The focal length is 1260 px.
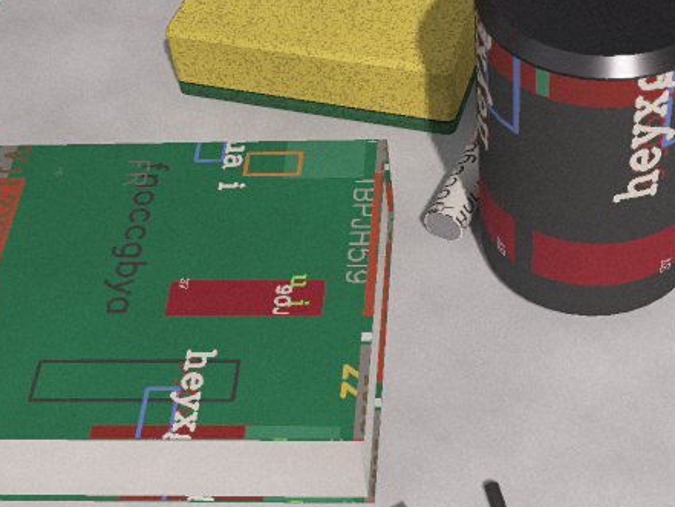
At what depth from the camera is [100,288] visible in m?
0.390

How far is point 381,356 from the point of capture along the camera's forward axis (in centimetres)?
40.5

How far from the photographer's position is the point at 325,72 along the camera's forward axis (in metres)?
0.463

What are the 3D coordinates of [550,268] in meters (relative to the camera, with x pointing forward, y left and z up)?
(0.390, -0.067, -0.005)

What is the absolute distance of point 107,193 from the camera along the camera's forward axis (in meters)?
0.417

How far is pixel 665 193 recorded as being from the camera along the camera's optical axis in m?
0.363

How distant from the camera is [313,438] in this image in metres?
0.347

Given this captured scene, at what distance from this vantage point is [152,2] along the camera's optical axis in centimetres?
53.9

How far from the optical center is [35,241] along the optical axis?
0.406 m

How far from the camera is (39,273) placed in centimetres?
39.7

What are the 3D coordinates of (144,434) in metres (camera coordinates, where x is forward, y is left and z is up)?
(0.354, 0.054, -0.050)
